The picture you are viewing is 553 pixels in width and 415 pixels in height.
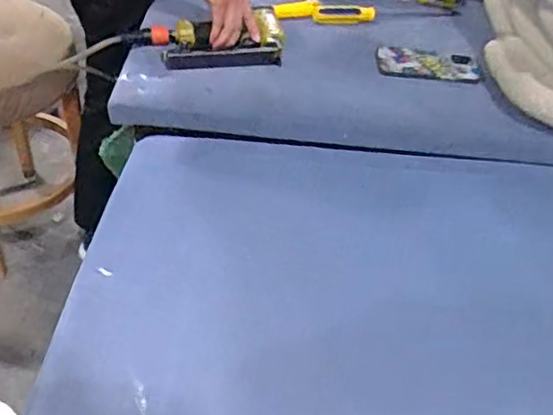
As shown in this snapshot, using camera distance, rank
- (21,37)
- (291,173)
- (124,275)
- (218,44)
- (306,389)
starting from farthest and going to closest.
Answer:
(21,37) > (218,44) > (291,173) > (124,275) > (306,389)

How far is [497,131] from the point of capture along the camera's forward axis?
90.3 centimetres

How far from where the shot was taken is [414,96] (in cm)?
93.8

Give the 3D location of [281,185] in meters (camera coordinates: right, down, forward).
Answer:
(0.007, -0.030, 0.834)

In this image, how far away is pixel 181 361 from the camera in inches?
24.18

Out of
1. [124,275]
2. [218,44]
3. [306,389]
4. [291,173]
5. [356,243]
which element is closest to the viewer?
[306,389]

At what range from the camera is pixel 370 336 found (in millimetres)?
675

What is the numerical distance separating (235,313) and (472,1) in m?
0.81

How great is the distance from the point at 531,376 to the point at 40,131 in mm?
1749

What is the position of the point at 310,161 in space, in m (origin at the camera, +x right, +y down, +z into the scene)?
(0.048, -0.067, 0.886)

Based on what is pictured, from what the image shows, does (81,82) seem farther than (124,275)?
Yes

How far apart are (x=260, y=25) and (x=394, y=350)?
22.84 inches

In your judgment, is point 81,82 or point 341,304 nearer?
point 341,304

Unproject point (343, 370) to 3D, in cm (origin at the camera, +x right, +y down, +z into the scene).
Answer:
(7.0, 17.1, 63.9)

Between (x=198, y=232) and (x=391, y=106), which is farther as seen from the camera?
(x=391, y=106)

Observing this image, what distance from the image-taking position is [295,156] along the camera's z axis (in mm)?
891

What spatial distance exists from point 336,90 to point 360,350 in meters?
0.43

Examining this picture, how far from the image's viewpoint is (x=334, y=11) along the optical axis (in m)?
1.09

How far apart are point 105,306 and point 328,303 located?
0.25 m

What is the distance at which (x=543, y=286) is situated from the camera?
29.96 inches

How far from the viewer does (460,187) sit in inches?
34.34

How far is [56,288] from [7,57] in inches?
24.79

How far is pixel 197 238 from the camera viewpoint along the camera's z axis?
2.429ft
